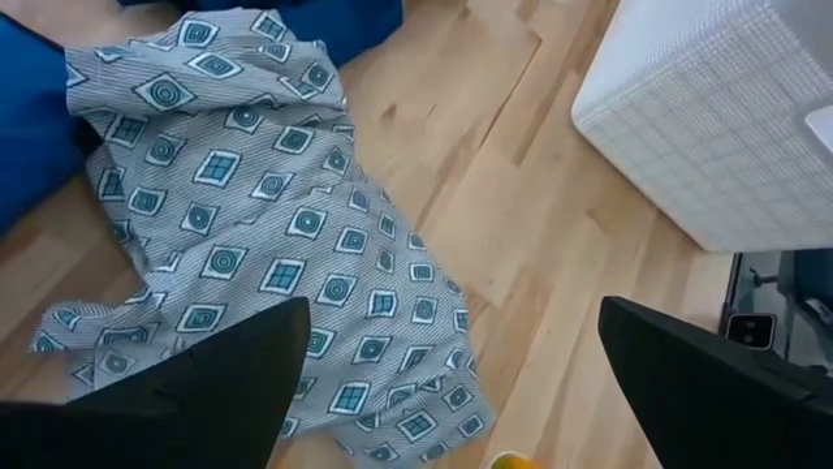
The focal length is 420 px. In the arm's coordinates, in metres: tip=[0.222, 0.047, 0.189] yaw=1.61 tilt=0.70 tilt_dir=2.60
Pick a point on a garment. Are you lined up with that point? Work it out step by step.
Garment: pixel (255, 220)
Going straight down, the gripper lands at: (340, 321)
Error right in the image ~ -0.046 m
Error up in the image ~ 0.050 m
Image right, in the arm's axes = (cos(yaw), sin(yaw)) = (cos(1.61), sin(1.61)) = (-0.039, 0.999)
Image up, in the arm's axes = (-sin(yaw), cos(yaw)) = (-0.999, -0.039)
Move = error right * image right + error up * image up = -0.046 * (-0.039, 0.999) + 0.050 * (-0.999, -0.039) = (-0.048, -0.048) m
Goal = tip + move = (0.222, 0.047) + (-0.048, -0.048) = (0.174, -0.001) m
Distance to move = sqrt((-0.048)**2 + (-0.048)**2) = 0.068 m
Lined up (within 0.02 m)? 0.068 >= 0.02, so no
